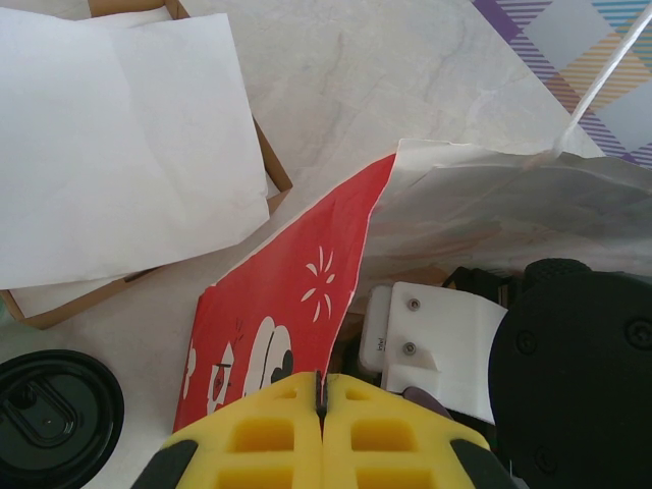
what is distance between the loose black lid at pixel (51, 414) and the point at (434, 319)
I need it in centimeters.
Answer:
25.2 centimetres
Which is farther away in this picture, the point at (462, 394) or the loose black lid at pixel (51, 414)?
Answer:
The loose black lid at pixel (51, 414)
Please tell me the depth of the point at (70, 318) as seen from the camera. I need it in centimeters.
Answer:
29.1 centimetres
